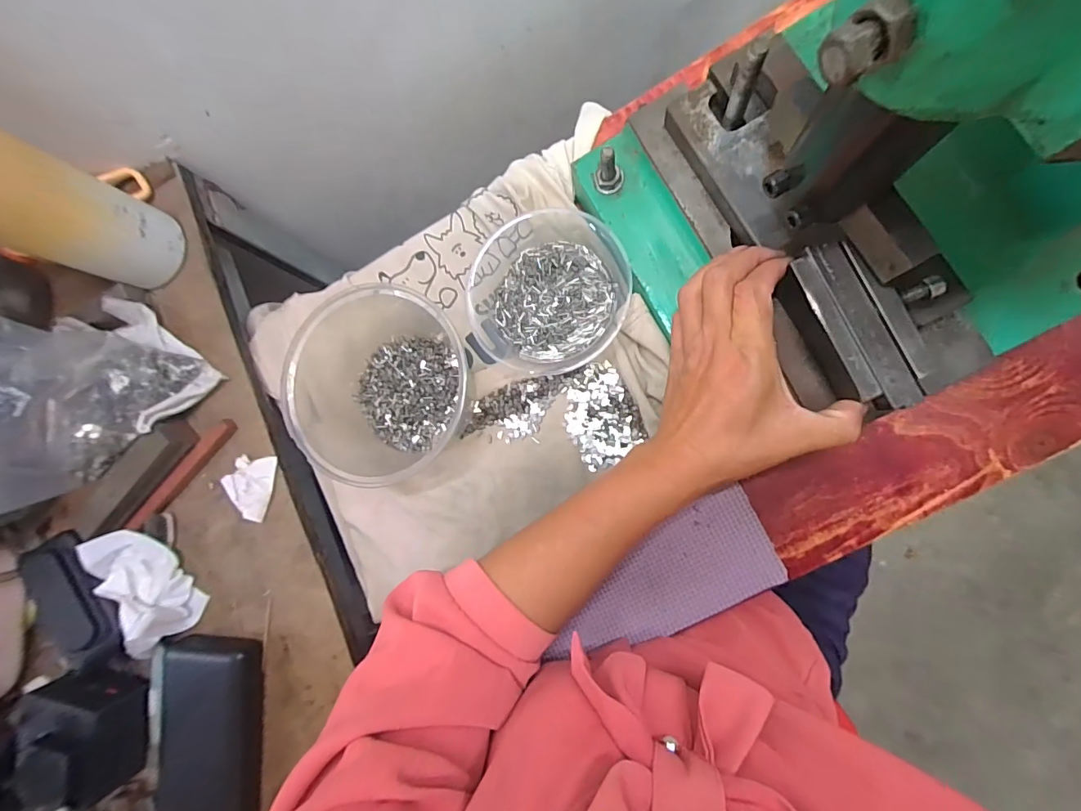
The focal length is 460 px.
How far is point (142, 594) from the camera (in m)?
0.345
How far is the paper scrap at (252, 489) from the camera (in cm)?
38.1
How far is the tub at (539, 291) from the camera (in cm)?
36.1
